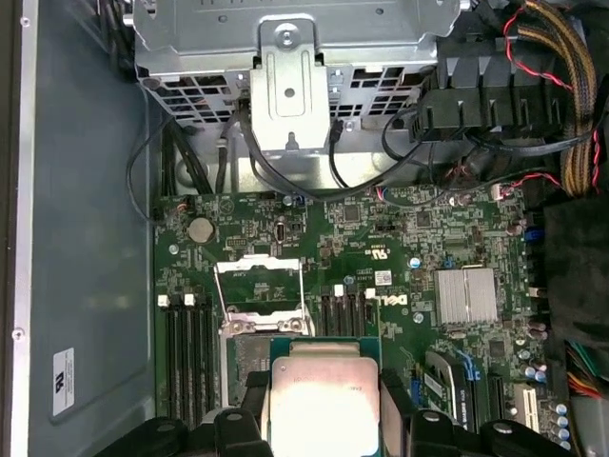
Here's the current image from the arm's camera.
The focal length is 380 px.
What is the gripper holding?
A CPU with a silver metal top
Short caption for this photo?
Robot gripper working inside an open computer
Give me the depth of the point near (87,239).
213mm
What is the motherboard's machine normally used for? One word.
Computing
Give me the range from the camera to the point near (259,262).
263mm
